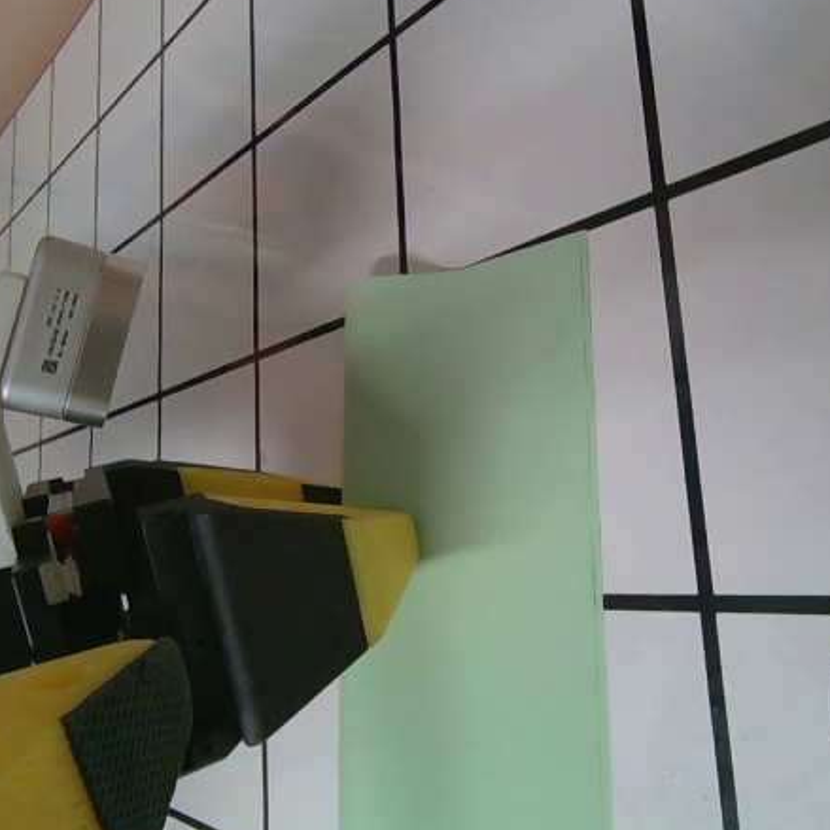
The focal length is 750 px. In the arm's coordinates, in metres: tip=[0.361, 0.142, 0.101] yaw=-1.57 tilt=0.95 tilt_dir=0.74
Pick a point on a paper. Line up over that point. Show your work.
Paper: at (471, 713)
Spot straight below the gripper: (801, 614)
Offset right in the image ≈ -0.100 m
Offset up in the image ≈ -0.033 m
Image right, in the arm's axes = (cos(yaw), sin(yaw)) = (cos(-1.57), sin(-1.57)) = (0.001, -1.000)
Image up, in the arm's axes = (-sin(yaw), cos(yaw)) = (1.000, 0.001)
Move = offset right · image right + offset up · image up = -0.100 · (0.001, -1.000) + (-0.033) · (1.000, 0.001) = (-0.033, 0.100) m
Target = tip + move = (0.361, 0.142) + (-0.033, 0.100) = (0.328, 0.242) m
Distance to move = √((-0.033)² + 0.100²) = 0.105 m
Lined up before the move (within 0.02 m)? 0.105 ≥ 0.02, so no
